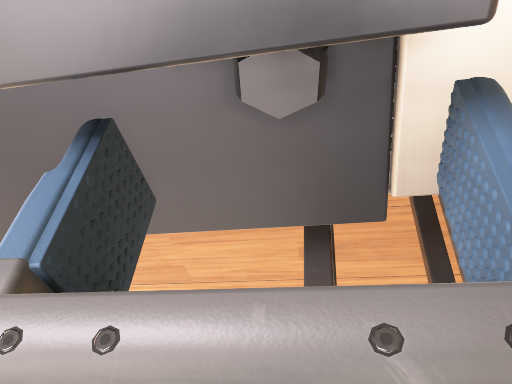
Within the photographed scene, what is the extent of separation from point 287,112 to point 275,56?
2.5 cm

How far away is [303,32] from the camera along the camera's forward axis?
70 mm

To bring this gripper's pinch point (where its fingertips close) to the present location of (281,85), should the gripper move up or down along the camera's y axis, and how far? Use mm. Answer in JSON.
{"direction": "up", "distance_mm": 27}

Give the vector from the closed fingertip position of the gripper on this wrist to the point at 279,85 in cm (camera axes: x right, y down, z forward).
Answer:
(0.1, -2.7, 3.0)

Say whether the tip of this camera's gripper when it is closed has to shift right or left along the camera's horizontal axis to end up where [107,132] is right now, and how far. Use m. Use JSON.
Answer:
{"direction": "left", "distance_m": 0.050}

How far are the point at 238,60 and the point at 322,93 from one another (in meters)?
0.036

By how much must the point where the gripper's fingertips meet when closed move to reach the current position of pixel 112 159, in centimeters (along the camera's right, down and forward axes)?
(-4.9, 0.3, -0.7)

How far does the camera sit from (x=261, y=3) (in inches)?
2.65

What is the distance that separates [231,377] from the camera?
2.37 inches

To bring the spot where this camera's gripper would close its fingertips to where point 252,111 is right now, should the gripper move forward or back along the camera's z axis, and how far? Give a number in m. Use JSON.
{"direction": "forward", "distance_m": 0.060}

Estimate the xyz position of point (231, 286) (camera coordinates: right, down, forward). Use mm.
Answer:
(-103, 397, 1781)

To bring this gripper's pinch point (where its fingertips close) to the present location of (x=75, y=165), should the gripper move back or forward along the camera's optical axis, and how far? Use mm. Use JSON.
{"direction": "back", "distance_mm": 19}

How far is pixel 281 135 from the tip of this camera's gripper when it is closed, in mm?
70

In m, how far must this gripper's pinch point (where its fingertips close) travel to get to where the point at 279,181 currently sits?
0.092

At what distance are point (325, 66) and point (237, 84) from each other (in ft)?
0.113

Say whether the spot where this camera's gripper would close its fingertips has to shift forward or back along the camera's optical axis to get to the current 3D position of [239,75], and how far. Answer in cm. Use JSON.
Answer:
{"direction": "forward", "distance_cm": 2.8}

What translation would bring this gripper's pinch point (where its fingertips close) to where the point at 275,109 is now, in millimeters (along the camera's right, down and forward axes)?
(0, -20, 38)

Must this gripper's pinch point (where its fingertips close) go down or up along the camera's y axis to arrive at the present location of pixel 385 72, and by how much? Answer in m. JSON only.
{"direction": "up", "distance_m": 0.035}

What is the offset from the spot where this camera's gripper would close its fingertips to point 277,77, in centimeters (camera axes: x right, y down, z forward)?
(0.1, -3.0, 2.8)

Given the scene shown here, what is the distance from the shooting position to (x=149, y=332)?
2.65 inches
